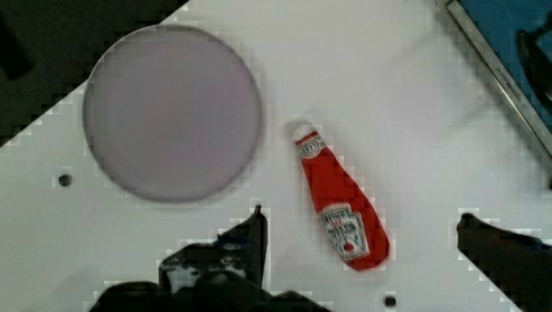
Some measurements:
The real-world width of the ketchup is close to 5.9cm.
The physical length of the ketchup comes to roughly 19.9cm.
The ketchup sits 50.3cm from the camera.
